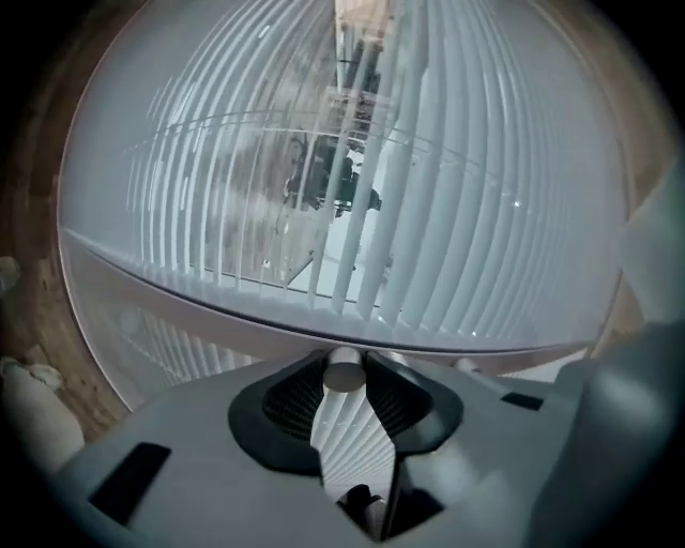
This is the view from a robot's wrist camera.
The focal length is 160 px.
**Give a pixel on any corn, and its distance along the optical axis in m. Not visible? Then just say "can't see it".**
can't see it

